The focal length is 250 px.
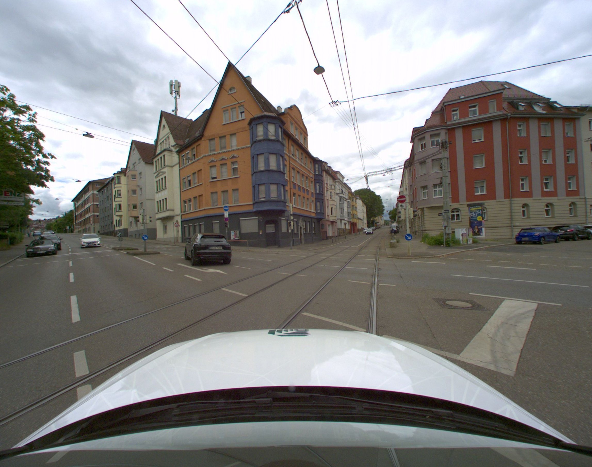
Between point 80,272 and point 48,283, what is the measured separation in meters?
2.36

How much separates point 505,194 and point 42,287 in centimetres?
4186

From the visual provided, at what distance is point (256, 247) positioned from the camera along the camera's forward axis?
2797 centimetres

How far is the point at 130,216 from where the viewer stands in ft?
162

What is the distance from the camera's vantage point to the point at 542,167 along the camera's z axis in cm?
3196

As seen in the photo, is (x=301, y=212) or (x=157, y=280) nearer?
(x=157, y=280)

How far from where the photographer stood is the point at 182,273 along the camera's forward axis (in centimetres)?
1015

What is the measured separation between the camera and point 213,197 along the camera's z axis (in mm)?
30910

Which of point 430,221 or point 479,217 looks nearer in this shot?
point 479,217

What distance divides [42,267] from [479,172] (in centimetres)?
4291

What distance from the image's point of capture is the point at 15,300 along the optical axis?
6.72 meters

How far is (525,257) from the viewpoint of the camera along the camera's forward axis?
1380 cm

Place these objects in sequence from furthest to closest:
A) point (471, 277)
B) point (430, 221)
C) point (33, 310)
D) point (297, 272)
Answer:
point (430, 221), point (297, 272), point (471, 277), point (33, 310)

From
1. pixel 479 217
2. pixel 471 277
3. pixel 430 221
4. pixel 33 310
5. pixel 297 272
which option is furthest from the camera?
pixel 430 221

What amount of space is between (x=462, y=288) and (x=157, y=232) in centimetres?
4547

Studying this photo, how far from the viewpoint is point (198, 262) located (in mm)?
12127

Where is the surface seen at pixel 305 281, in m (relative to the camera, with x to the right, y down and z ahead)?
(0.28, 1.57, 8.26)

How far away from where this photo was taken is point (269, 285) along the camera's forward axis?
7914 millimetres

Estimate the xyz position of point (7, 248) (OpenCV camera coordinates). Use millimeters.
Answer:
(-32882, 1653, 26980)

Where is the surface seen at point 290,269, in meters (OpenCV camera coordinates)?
(-0.29, 1.60, 11.34)

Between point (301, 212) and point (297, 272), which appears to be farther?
point (301, 212)

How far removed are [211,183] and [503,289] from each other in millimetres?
29873

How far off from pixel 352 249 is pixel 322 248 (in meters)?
4.93
